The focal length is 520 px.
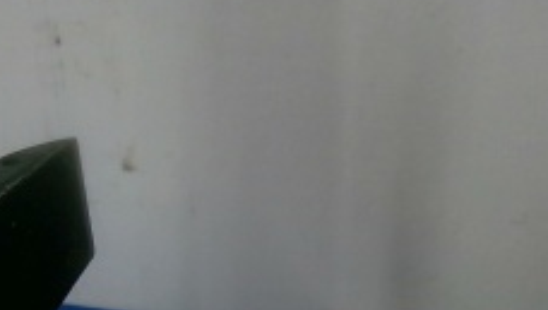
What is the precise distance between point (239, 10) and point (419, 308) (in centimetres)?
16.8

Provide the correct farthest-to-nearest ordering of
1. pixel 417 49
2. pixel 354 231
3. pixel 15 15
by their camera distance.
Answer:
pixel 15 15 > pixel 354 231 > pixel 417 49

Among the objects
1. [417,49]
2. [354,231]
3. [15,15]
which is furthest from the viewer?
[15,15]

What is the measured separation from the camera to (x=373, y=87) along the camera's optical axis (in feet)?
0.781

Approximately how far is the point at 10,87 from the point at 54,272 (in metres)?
0.238

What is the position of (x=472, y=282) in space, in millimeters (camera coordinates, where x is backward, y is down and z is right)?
(-244, 60, 93)

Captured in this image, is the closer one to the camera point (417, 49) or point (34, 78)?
point (417, 49)

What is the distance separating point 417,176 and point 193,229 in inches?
4.65

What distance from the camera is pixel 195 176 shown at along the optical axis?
0.887ft

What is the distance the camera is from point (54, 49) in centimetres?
27.8

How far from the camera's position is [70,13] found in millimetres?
271

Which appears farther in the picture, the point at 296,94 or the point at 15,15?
the point at 15,15

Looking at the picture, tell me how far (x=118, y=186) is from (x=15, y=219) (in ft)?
0.696

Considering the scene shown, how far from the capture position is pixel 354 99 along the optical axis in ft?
0.792

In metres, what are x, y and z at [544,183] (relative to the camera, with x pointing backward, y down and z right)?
(-0.227, 0.013, 0.120)

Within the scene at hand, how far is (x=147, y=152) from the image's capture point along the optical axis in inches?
10.82

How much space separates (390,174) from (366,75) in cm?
4.8

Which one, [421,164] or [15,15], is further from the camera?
[15,15]

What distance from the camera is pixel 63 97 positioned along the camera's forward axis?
0.924 feet

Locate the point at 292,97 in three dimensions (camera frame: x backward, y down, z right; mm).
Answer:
(-249, -28, 9)

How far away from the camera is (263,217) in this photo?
0.265 meters

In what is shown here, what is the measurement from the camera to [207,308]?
28.4cm

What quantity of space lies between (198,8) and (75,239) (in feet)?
0.596
